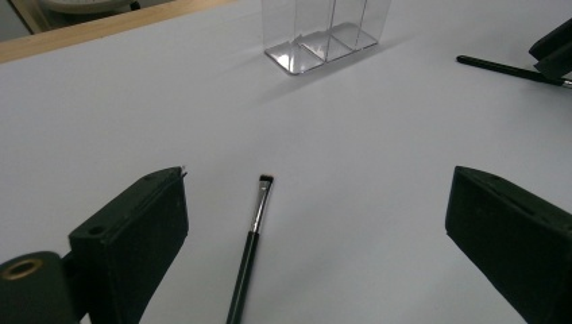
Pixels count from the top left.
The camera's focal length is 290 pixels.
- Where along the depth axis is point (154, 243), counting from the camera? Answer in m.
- 0.074 meters
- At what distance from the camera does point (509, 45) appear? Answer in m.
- 0.345 meters
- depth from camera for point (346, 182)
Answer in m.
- 0.214 meters
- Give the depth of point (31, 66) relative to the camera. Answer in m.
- 0.294 meters
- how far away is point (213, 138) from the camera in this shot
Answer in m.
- 0.239 meters
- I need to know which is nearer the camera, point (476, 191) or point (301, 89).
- Point (476, 191)
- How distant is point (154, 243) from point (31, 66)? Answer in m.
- 0.335 meters
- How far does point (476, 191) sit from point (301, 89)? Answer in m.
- 0.219 meters
